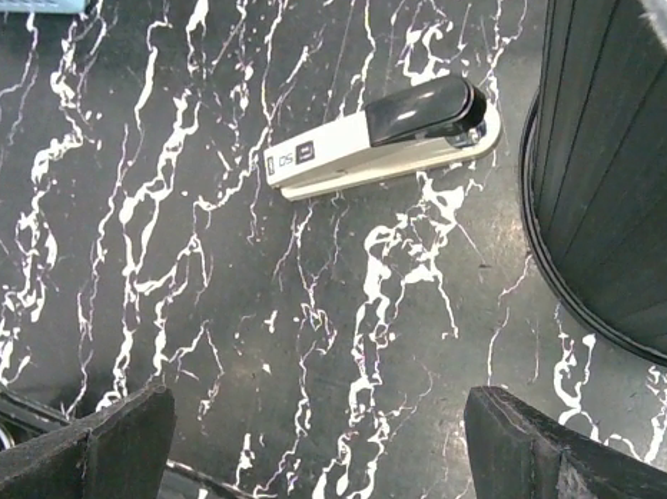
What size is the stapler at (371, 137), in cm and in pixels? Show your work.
Physical span ~ 15.1 cm
Edge pixels: (264, 163), (496, 109)
Apparent span = sqrt((496 - 264)**2 + (163 - 109)**2) = 238 px
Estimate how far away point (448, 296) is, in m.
0.365
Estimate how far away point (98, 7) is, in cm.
46.1
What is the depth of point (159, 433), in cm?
13.6
